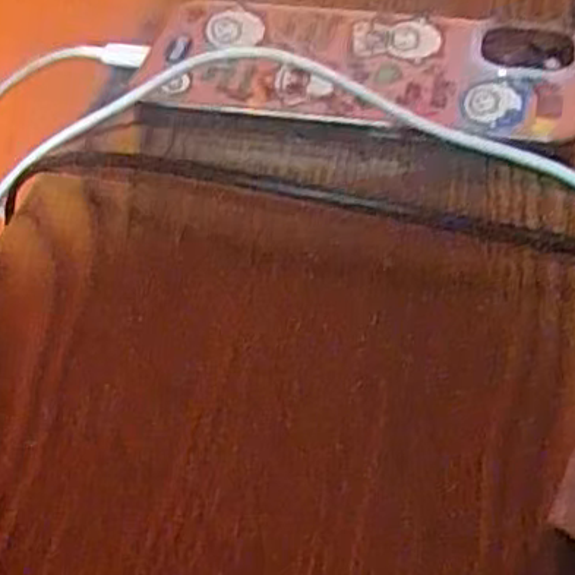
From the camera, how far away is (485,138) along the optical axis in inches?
11.30

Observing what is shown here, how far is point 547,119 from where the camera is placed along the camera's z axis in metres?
0.292

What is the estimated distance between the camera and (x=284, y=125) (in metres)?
0.309

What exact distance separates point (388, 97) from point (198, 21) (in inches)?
3.23

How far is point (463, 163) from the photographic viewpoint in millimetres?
293

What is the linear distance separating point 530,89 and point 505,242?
66mm

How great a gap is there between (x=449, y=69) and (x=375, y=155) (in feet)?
0.133

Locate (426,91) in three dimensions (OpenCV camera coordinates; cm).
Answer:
(4.2, -6.0, 30.7)

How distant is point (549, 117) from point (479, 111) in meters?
0.021

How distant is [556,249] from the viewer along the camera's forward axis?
0.849 feet

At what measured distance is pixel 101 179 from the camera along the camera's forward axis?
11.72 inches

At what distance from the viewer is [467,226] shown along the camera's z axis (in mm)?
263

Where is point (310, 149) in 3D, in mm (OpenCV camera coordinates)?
(7, -42, 307)

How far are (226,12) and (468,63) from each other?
0.085 metres

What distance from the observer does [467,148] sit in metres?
0.289

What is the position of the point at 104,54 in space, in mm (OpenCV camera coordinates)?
(-63, -80, 337)

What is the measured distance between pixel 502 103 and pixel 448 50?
2.8cm

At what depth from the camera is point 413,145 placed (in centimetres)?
29.3
